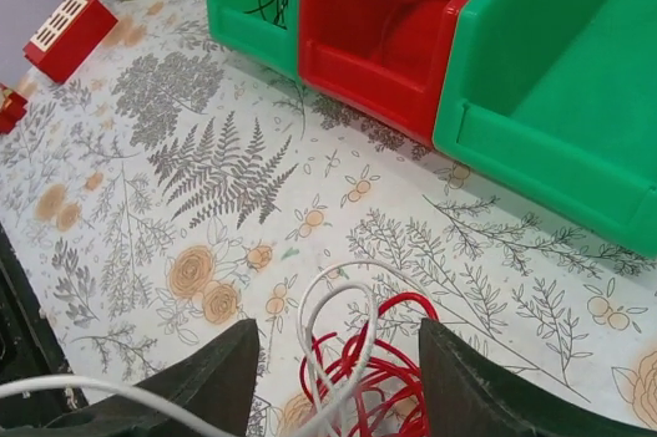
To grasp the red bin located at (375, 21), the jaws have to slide right.
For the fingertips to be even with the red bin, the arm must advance 10.3 inches.
